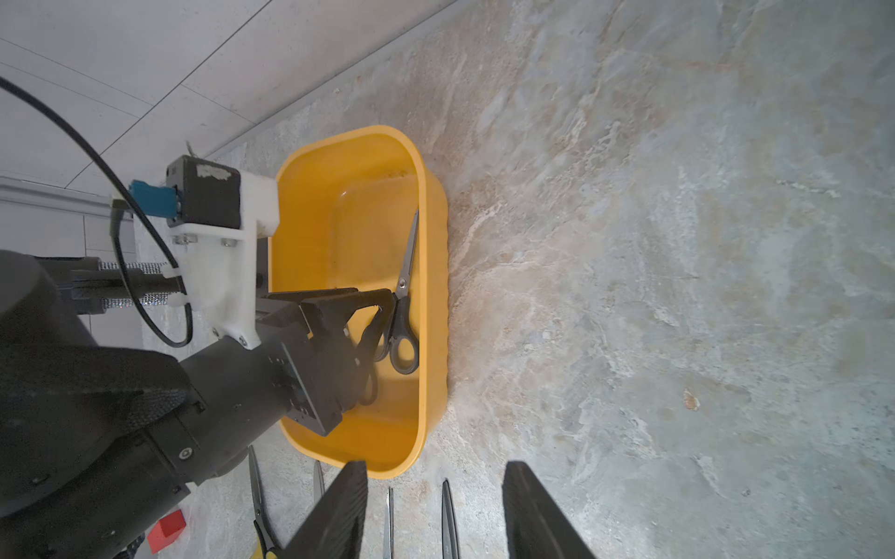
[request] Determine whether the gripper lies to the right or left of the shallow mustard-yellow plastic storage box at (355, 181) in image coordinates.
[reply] Right.
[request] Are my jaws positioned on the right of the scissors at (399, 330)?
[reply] Yes.
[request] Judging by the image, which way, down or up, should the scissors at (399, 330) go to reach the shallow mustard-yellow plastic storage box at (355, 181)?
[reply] Up.
